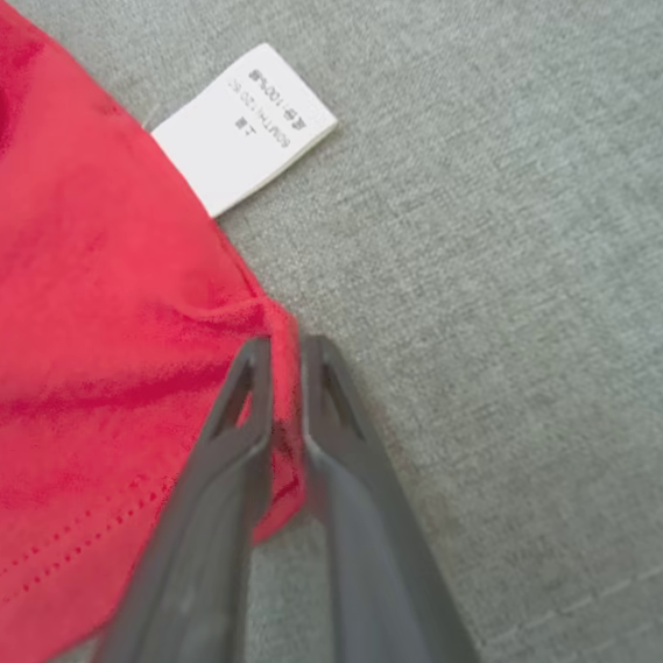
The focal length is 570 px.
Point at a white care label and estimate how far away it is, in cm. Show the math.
Pixel: (254, 121)
Endpoints: (184, 178), (302, 80)
Apparent span = √((302 - 184)² + (178 - 80)²) = 153 px
Physical span ≈ 3.2 cm
Distance from the camera = focal length × physical span / apparent span = 570 × 3.2 / 153 = 11.9 cm
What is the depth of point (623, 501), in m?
0.08
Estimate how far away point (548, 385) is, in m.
0.09
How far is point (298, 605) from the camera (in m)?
0.09
